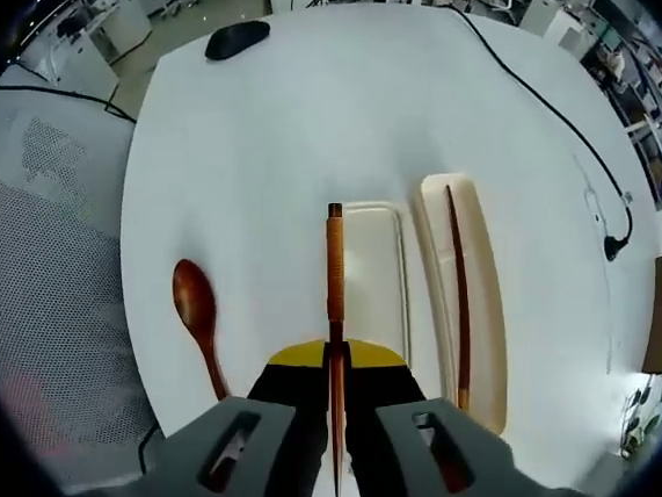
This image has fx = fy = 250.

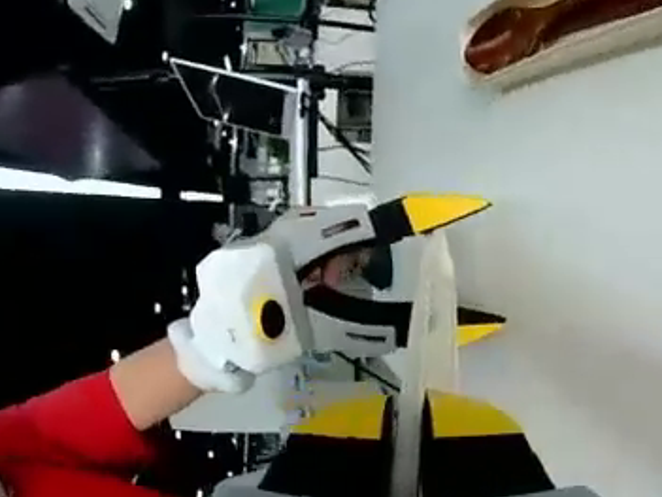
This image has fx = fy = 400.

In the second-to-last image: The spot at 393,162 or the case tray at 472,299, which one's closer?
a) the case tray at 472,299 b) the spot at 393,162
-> a
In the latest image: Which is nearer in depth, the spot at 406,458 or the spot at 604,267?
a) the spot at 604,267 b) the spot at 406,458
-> b
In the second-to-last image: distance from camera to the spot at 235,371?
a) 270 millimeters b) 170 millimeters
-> b
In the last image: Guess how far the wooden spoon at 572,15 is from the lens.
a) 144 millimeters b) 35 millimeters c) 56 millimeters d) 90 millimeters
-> a
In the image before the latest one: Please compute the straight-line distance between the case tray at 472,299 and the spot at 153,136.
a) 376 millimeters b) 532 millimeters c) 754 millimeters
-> a
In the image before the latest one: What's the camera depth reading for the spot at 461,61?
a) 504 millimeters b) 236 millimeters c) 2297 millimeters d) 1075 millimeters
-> b
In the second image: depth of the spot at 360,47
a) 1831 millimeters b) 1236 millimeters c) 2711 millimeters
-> a
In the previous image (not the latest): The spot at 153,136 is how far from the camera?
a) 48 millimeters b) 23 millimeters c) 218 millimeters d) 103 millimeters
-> c
